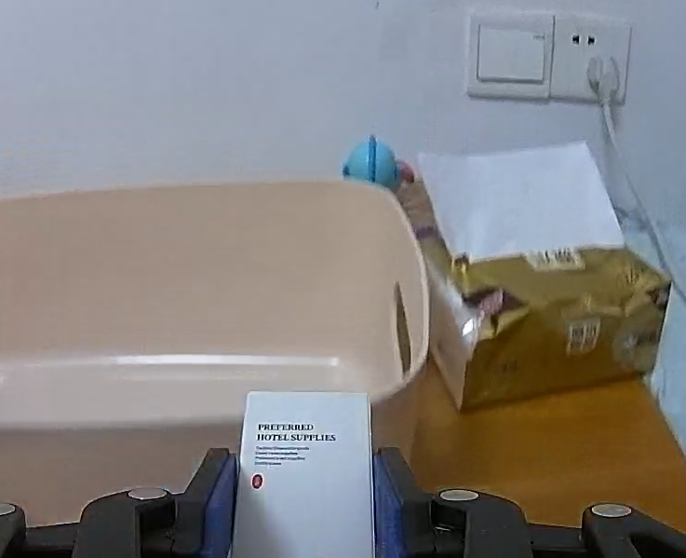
What's the camera depth reading for point (x=114, y=82)? Measure in cm. 64.2
Say whether point (x=127, y=74) is located less than 140 cm from the camera that shot this. Yes or no? yes
Which one is farther, camera-wise: point (x=87, y=41) or point (x=282, y=297)? point (x=87, y=41)
Point (x=384, y=509) is how far from the camera? Measure in cm. 11.6
